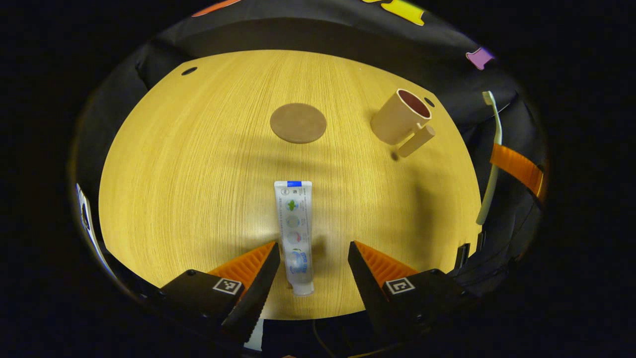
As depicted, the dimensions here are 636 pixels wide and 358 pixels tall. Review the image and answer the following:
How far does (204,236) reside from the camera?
0.513ft

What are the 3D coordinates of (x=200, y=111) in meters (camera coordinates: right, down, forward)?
(-0.226, -0.150, 0.220)

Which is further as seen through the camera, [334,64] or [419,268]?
[334,64]

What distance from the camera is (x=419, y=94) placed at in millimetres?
417

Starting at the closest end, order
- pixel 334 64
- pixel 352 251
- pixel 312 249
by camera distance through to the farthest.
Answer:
pixel 352 251
pixel 312 249
pixel 334 64

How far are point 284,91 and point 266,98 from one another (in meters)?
0.045

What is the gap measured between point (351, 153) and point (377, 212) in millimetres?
109

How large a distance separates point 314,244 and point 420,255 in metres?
0.195

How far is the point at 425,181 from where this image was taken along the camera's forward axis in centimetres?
26.1

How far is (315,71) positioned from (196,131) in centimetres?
33.2

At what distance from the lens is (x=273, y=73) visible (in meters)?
0.301

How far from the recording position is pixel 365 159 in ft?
0.797

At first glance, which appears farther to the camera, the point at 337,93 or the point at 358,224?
the point at 337,93

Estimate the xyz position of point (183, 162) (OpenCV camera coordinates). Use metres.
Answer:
(-0.207, -0.030, 0.182)

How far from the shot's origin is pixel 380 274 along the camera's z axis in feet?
0.273

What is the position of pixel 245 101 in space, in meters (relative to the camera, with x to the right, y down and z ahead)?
(-0.136, -0.168, 0.246)

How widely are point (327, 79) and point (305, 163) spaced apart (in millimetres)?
276

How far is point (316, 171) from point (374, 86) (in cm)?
35.1

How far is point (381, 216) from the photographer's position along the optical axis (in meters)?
0.213

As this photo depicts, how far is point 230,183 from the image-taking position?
18.5 cm

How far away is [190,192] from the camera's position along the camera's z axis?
17.0 cm

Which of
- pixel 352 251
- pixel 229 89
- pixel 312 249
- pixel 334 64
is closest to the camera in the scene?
pixel 352 251

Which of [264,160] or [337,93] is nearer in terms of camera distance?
[264,160]
